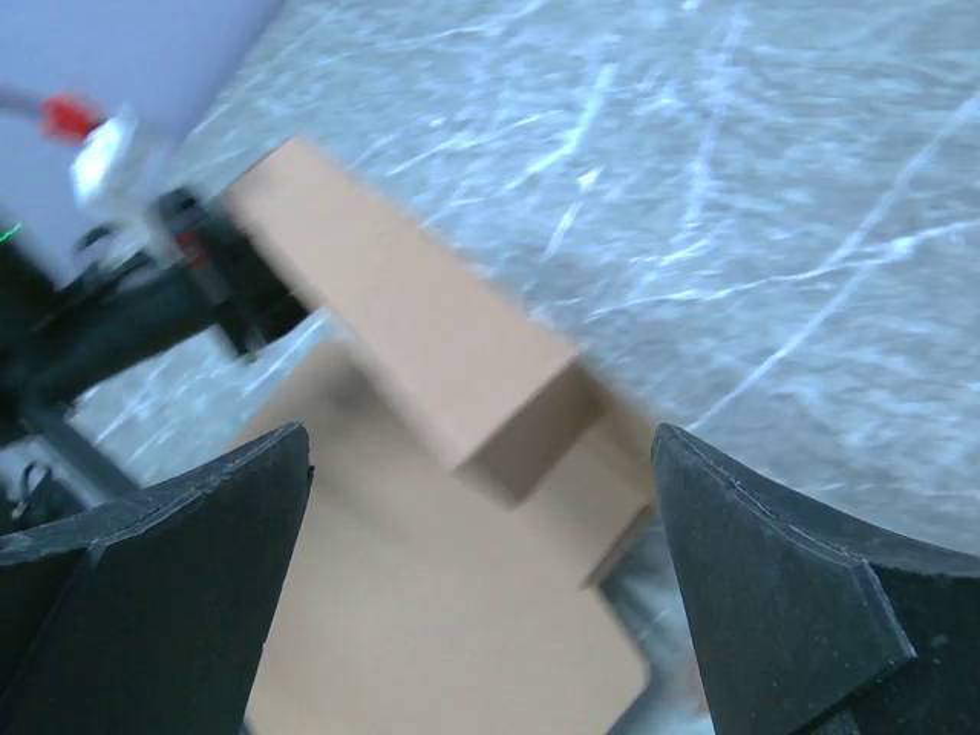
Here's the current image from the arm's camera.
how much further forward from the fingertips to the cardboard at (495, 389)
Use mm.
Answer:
roughly 57 mm
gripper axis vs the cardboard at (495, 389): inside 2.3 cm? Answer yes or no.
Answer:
no
